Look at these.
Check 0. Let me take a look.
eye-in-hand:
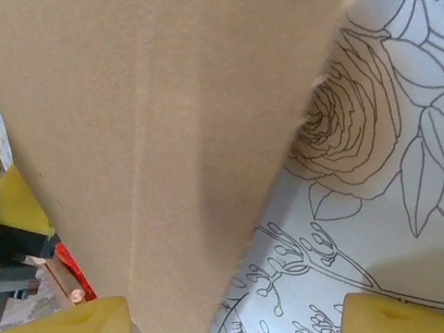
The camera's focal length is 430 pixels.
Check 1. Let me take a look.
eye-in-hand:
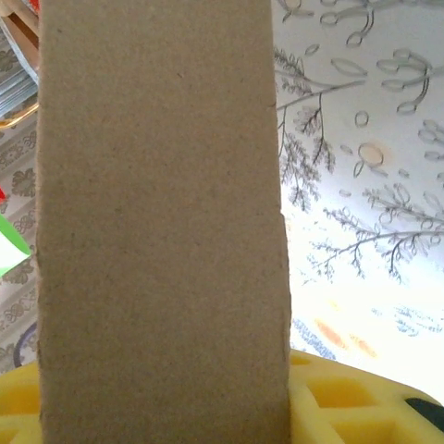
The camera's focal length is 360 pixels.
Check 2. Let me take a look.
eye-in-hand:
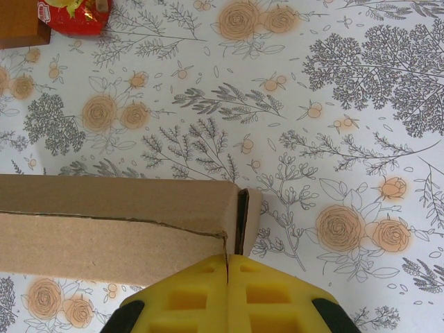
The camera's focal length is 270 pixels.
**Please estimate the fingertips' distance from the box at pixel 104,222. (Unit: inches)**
Approximately 2 inches.

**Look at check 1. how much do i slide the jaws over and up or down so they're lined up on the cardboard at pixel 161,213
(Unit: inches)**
Left by 0 inches, up by 2 inches.

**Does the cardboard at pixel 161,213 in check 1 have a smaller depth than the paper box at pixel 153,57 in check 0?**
Yes.

